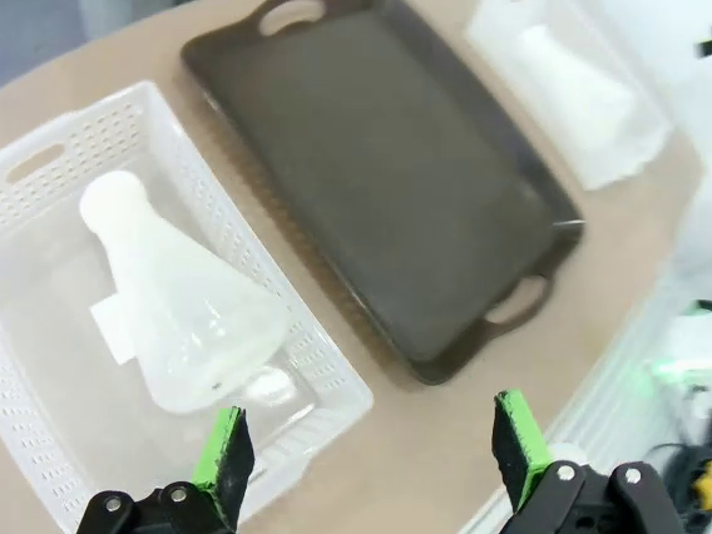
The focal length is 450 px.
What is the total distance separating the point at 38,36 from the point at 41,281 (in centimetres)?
148.3

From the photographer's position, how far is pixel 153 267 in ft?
0.876

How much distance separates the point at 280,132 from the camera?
40.7 centimetres

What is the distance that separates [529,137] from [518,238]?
0.151 m

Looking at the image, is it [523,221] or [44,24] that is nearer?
[523,221]

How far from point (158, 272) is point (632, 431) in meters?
0.765

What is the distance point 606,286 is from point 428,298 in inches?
10.55

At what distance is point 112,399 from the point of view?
293mm

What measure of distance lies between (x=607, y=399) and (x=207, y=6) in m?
0.792

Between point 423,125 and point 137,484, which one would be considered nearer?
point 137,484

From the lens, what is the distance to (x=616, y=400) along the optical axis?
648 millimetres

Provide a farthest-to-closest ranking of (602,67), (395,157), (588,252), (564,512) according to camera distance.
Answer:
(602,67), (588,252), (395,157), (564,512)

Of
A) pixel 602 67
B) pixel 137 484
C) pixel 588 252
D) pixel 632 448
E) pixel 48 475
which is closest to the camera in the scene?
pixel 48 475

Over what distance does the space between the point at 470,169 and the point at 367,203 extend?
0.135 metres

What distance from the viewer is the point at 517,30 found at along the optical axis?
51.4 cm

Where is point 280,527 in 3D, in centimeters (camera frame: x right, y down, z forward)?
(-5.9, 20.1, 30.8)

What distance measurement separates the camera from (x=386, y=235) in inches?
16.27

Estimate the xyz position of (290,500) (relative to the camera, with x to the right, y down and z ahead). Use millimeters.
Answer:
(-51, 181, 318)

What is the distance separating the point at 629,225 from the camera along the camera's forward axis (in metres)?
0.565

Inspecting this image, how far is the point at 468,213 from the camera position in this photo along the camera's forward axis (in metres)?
0.455

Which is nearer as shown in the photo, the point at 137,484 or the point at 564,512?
the point at 564,512

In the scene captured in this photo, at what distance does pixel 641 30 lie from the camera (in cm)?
105.0

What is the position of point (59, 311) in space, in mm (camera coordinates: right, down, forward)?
(-228, 32, 297)
